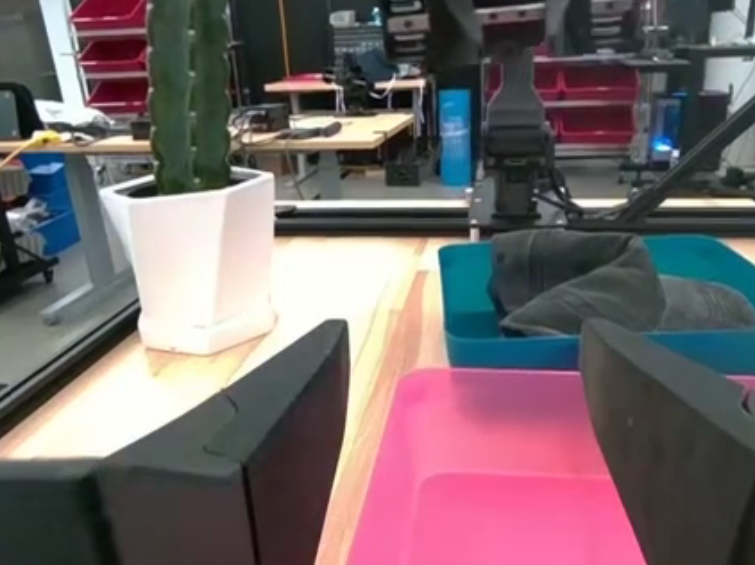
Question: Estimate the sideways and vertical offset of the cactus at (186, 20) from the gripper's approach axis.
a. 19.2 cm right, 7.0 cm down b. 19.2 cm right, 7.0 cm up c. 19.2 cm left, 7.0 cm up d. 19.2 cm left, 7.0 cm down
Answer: c

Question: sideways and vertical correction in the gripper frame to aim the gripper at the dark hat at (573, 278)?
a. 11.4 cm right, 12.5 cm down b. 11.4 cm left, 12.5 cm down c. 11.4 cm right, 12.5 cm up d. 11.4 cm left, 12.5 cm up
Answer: a

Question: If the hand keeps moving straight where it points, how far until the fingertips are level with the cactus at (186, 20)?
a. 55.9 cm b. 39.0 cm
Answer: b

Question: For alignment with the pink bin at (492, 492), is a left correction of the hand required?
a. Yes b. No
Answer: b

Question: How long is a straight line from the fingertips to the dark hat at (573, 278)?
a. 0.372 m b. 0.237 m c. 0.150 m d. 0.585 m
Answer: a

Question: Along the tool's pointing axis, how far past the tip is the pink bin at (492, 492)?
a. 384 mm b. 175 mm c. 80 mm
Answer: b

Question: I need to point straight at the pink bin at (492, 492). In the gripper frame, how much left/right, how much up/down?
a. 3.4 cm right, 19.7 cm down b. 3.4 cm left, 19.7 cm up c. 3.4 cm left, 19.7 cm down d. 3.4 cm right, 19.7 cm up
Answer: a

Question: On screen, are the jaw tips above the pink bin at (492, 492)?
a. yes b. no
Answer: a

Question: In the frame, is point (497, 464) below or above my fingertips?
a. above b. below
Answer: b

